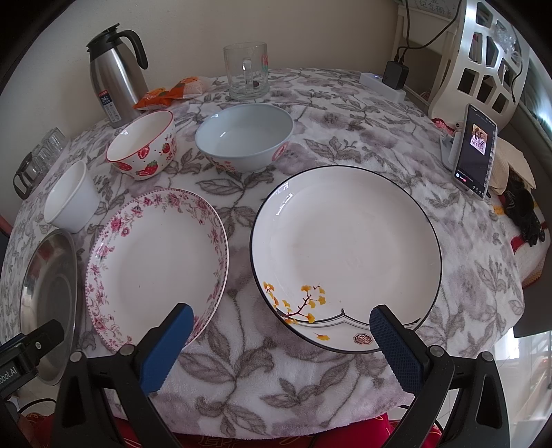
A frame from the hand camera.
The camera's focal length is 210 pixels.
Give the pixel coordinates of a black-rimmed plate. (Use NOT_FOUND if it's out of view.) 345,255
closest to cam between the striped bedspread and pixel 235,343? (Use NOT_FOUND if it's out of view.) NOT_FOUND
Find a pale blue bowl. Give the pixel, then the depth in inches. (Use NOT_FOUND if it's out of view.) 245,141, 9.5 inches
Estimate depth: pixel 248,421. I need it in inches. 5.1 inches
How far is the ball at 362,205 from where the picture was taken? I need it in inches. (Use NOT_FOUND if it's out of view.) NOT_FOUND
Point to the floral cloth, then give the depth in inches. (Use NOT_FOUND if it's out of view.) 276,379, 5.9 inches
